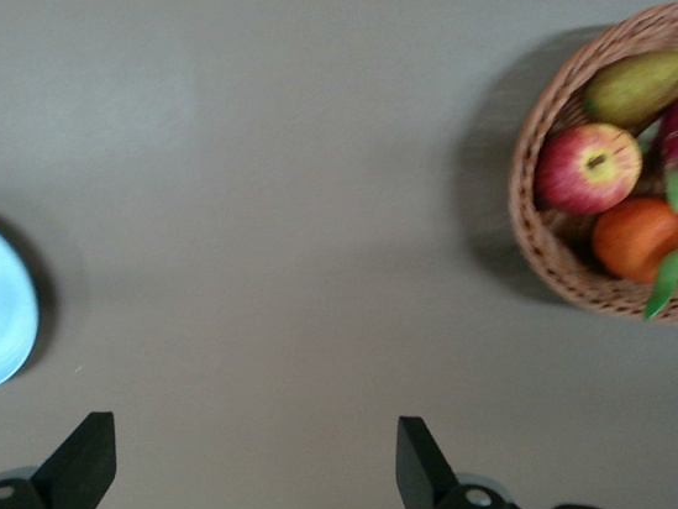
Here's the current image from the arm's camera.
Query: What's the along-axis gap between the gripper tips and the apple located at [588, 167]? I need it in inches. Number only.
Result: 8.2
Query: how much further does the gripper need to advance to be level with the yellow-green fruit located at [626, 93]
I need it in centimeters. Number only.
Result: 20.6
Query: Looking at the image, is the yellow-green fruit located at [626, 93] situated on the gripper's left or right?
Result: right
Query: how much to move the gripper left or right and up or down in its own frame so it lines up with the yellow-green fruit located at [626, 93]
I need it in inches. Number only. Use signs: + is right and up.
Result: [+10.4, +6.7]
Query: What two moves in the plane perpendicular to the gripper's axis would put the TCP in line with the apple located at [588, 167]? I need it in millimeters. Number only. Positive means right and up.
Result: [+239, +117]
